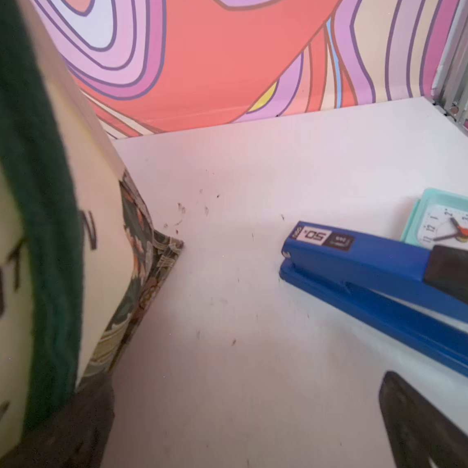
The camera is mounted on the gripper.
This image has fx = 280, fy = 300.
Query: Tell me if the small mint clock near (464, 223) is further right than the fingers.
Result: yes
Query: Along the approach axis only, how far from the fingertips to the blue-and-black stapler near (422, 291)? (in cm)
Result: 5.1
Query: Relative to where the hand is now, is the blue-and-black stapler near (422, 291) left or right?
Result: right
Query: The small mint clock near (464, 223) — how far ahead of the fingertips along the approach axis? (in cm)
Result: 11.9
